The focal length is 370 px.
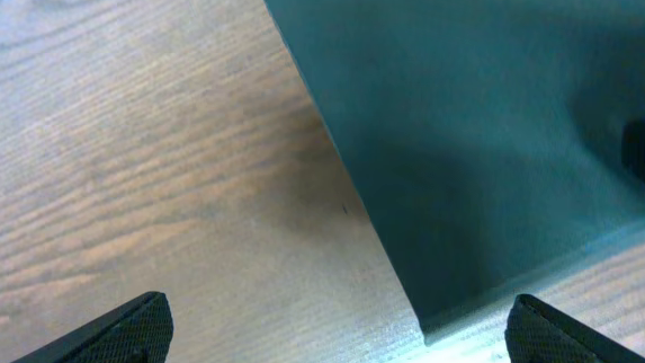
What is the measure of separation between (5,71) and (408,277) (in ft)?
1.248

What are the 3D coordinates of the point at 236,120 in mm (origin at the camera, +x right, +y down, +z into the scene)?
(-61, -44, 265)

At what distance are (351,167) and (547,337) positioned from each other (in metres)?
0.088

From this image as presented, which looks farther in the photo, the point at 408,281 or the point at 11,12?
the point at 11,12

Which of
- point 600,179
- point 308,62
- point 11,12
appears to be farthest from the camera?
point 11,12

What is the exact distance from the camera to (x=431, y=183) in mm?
138

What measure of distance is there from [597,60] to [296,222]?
0.581 feet

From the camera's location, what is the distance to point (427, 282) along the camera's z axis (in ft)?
0.427

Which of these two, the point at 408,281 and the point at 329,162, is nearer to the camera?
the point at 408,281

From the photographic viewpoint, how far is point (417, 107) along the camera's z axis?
14.7cm

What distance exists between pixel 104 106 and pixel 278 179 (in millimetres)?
159

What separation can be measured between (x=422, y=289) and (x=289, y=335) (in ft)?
0.414

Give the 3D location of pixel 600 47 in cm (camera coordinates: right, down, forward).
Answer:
(10.8, -5.2, 13.6)

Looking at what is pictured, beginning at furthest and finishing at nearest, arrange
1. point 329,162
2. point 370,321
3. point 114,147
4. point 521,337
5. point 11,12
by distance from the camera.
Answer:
point 11,12 > point 114,147 > point 329,162 > point 370,321 > point 521,337

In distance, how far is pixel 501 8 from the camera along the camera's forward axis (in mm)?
148

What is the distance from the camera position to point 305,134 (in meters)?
0.251

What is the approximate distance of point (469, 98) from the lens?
14.3 centimetres

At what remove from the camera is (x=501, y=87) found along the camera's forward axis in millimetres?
141

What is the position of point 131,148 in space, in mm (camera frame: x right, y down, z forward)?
(-143, -25, 279)

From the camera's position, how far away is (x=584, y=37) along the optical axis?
5.46 inches

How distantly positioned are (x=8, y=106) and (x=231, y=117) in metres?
0.203

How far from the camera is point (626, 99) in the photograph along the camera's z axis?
0.130m

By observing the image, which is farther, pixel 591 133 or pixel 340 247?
pixel 340 247
